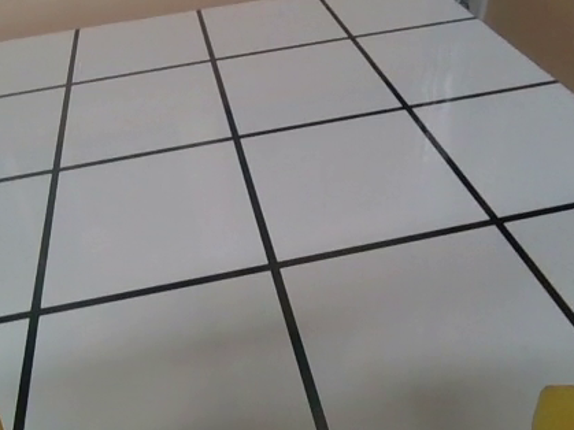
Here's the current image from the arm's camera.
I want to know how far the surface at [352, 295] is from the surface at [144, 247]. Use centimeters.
9.5 cm

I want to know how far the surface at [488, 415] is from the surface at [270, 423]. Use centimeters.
7.0 cm

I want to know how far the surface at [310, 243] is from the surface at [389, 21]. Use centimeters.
23.9 cm

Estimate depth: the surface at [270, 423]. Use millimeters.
176 mm

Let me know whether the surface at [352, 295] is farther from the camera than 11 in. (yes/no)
no

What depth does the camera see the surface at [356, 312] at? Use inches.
8.2 in

